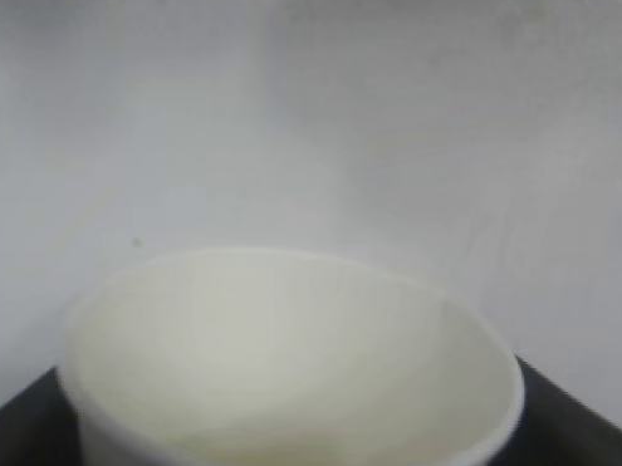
Q: distance camera pixel (220,274)
Measure in mm. Use a full sentence.
A: The z-distance from the camera to pixel (220,274) is 136 millimeters.
Q: Give me the depth of pixel (116,158). Measure in mm. Use a full sentence.
A: The distance from the camera to pixel (116,158) is 137 millimeters.
Q: How far is it from pixel (608,259) over to pixel (228,150)? Measure in mm. Use a full sentence.
A: The 3D distance between pixel (608,259) and pixel (228,150) comes to 79 millimeters.
